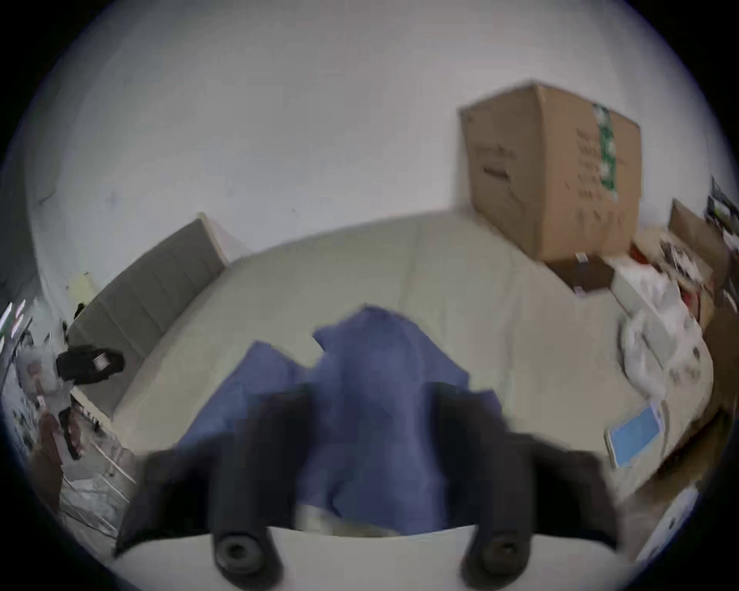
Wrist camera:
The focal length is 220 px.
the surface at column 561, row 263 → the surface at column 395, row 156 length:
82.4 centimeters
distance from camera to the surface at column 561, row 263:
48.5 centimeters
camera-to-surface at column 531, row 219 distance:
50.7 centimeters
